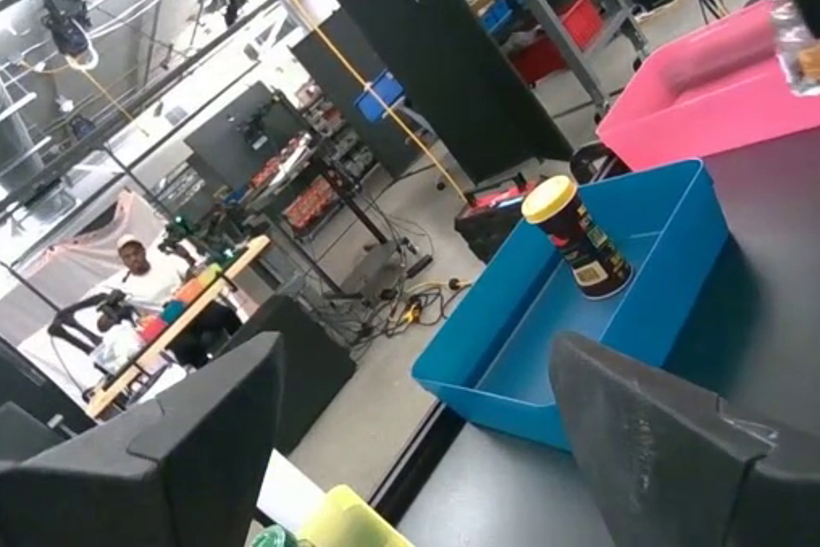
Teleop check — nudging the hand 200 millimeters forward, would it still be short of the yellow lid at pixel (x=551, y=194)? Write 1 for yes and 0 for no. 1
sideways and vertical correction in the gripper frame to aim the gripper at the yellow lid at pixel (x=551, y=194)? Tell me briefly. Go 14.3 centimeters to the right and 4.4 centimeters down.
